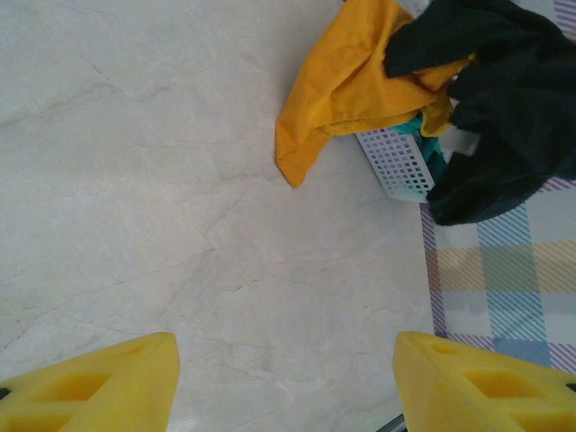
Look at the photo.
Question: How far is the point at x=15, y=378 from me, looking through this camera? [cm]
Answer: 6.7

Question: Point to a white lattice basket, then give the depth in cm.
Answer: x=391, y=162, 55.5 centimetres

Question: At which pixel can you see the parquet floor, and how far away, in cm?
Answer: Not found.

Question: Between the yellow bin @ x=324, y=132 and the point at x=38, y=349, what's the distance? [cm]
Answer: Can't see any yellow bin.

